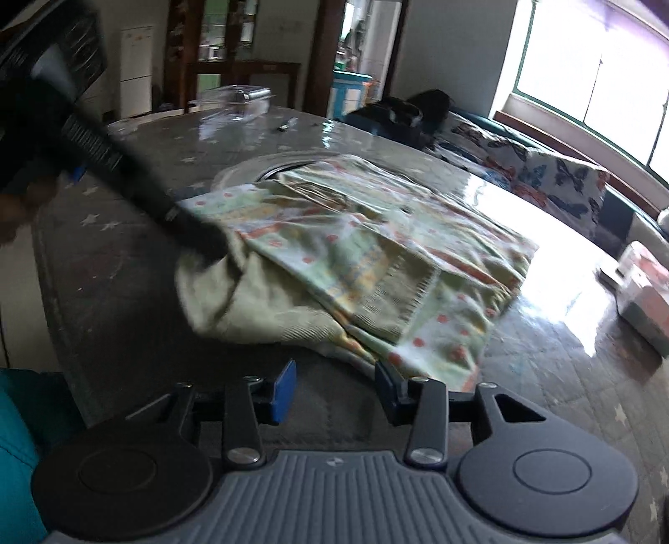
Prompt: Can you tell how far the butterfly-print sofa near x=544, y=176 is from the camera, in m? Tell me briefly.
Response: Roughly 1.430 m from the viewpoint.

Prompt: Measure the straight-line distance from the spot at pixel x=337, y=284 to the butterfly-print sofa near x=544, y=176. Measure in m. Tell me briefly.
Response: Looks like 1.842 m.

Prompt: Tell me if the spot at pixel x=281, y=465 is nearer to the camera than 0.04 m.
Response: no

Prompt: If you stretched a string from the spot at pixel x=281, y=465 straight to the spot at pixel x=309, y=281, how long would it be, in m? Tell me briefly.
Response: Best guess: 0.164 m.

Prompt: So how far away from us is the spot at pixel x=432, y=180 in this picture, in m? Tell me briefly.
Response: The spot at pixel x=432, y=180 sits about 0.481 m away.

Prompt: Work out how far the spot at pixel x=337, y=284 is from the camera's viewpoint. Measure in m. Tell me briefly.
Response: It's roughly 0.226 m from the lens.

